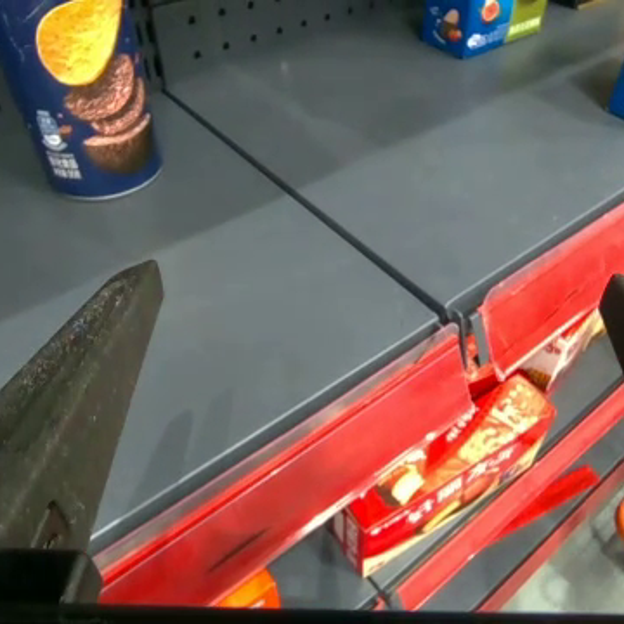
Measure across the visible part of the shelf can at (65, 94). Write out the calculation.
Physical size ≈ 5.8 cm
Opposite edges: (18, 104), (144, 79)
Size in the image = sqrt((144 - 18)^2 + (104 - 79)^2) = 128 px
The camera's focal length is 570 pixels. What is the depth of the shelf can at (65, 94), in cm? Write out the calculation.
Distance from the camera = focal length * physical size / size in the image = 570 * 5.8 / 128 = 25.8 cm
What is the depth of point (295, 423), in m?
0.21
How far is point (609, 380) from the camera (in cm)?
79.7
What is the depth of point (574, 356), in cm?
74.1
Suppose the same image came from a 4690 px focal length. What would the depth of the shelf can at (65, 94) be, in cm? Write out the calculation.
Distance from the camera = focal length * physical size / size in the image = 4690 * 5.8 / 128 = 212.5 cm
